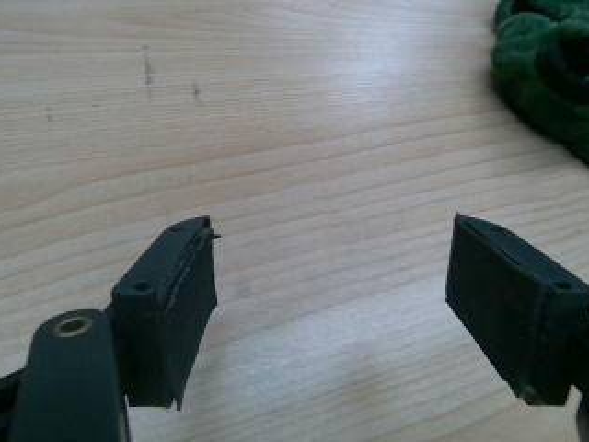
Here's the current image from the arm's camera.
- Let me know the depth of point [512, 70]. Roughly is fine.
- approx. 195 mm
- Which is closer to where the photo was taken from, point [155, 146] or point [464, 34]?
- point [155, 146]
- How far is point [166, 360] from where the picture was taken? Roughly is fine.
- approx. 68 mm
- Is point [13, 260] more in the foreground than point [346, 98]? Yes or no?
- yes
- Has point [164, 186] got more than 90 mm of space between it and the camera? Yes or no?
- yes
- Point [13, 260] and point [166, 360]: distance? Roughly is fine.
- approx. 102 mm
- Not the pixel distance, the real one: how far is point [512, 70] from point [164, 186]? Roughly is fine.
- approx. 173 mm
